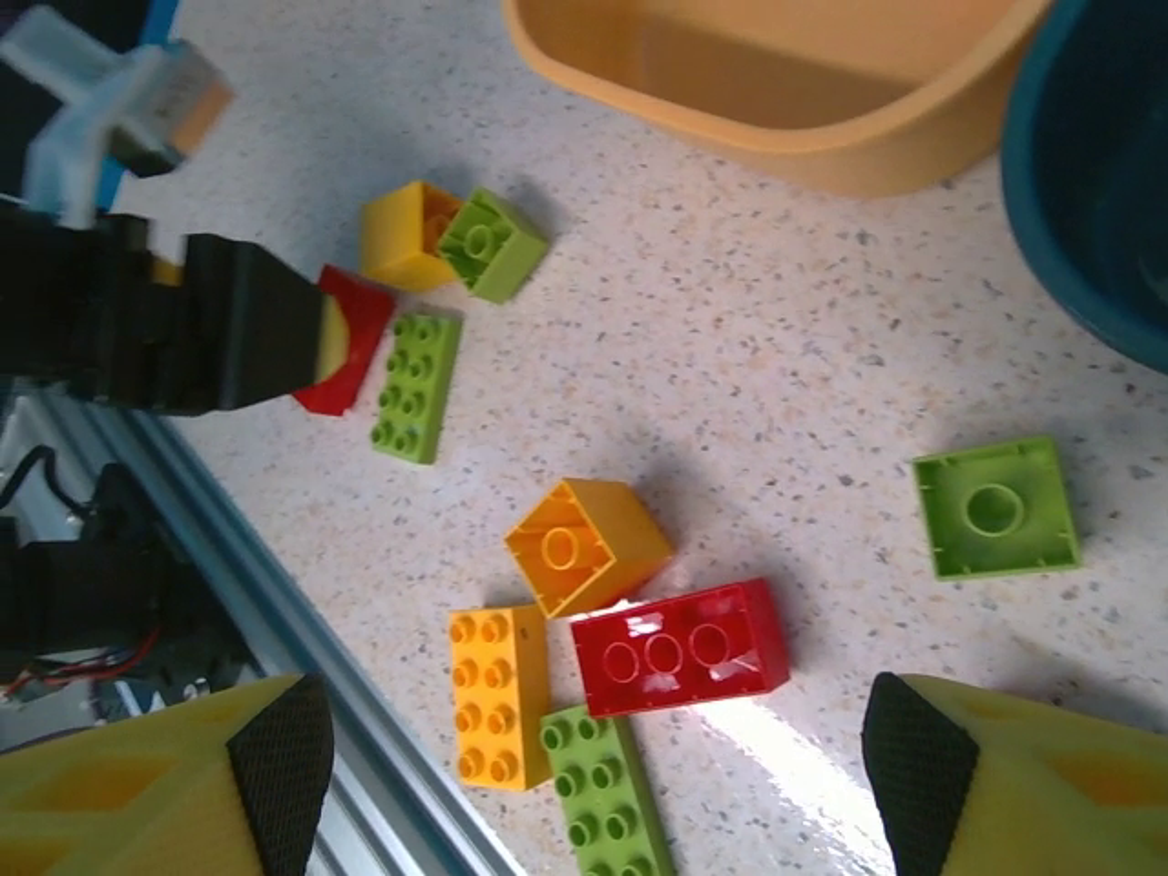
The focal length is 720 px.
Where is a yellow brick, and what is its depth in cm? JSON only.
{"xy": [404, 223], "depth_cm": 29.0}
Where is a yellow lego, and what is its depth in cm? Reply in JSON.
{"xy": [590, 542], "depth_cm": 22.0}
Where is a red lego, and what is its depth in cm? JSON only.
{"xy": [703, 646], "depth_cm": 21.3}
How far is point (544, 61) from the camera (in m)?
0.208
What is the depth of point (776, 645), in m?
0.213
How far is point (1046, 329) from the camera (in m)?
0.188
